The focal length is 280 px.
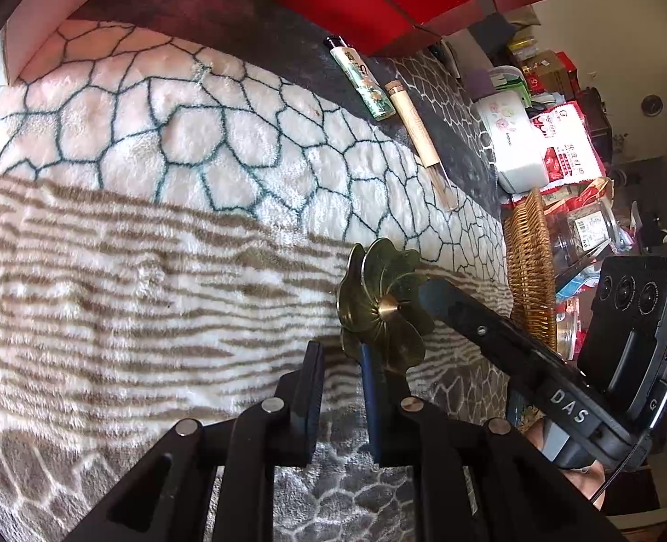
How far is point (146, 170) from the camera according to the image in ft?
0.280

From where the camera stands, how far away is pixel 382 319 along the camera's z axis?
142mm

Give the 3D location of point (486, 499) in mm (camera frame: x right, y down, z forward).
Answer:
(34, 52, 42)

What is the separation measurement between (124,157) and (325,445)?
153 millimetres

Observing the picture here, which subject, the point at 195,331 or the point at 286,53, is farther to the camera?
the point at 286,53

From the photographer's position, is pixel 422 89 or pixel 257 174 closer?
pixel 257 174

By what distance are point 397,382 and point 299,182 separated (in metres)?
0.100

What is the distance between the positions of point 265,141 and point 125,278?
0.284 feet

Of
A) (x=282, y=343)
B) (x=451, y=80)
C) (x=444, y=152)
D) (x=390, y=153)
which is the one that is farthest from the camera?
(x=451, y=80)

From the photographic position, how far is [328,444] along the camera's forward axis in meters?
0.121

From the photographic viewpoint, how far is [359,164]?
166 mm

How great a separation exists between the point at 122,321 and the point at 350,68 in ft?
0.673

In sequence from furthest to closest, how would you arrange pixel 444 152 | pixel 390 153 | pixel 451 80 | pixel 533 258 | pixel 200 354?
pixel 451 80 > pixel 533 258 > pixel 444 152 > pixel 390 153 > pixel 200 354

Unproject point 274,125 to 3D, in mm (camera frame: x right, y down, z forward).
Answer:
(-30, -73, 128)

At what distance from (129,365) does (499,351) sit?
151 millimetres

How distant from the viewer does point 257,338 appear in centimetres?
10.8

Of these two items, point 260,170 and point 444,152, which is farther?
point 444,152

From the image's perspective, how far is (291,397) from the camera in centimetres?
8.3

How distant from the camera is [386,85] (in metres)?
0.203

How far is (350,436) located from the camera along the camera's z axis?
0.429 ft

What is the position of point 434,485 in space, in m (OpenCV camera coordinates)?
(0.021, 0.045, 0.045)

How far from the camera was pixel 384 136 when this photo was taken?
7.51 inches

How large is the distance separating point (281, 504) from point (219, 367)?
0.073 metres
